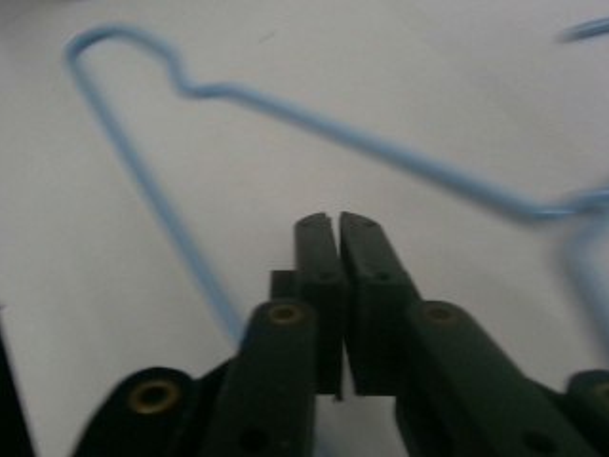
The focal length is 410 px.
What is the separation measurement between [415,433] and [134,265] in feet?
0.399

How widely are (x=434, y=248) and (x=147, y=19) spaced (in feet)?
0.564

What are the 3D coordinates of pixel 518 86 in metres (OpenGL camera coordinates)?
(0.076, 0.050, -0.148)

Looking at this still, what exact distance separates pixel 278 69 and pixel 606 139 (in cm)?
12.0

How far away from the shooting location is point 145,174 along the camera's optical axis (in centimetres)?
16.7

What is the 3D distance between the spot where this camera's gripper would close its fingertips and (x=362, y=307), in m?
0.039

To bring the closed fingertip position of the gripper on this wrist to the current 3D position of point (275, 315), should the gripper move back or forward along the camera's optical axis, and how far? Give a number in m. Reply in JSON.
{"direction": "back", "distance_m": 0.044}

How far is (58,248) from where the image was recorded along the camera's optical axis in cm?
16.4

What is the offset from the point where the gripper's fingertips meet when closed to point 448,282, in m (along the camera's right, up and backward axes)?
(0.038, -0.009, -0.018)

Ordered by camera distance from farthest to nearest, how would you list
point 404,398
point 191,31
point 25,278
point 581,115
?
point 191,31
point 25,278
point 581,115
point 404,398

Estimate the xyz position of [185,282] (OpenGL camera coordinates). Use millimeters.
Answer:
(-43, -20, -148)

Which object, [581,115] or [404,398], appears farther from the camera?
[581,115]

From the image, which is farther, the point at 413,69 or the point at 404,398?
the point at 413,69

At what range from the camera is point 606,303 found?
4.72 inches

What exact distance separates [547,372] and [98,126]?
193 mm

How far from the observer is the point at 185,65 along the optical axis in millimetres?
182

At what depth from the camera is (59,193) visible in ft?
0.567

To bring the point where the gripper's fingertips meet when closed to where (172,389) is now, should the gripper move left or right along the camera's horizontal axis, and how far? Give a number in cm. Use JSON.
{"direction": "left", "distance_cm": 2.4}

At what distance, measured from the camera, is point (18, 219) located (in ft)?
0.567

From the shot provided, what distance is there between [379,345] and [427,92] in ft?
0.367

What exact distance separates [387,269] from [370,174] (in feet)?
0.248

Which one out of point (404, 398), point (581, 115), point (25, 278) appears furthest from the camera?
point (25, 278)

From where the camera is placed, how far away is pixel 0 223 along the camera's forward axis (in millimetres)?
174

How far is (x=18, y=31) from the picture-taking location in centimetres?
21.4

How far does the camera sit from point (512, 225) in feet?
0.434

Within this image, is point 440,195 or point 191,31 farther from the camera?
point 191,31

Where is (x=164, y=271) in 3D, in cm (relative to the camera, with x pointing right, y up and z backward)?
(-5.2, -1.6, -15.1)
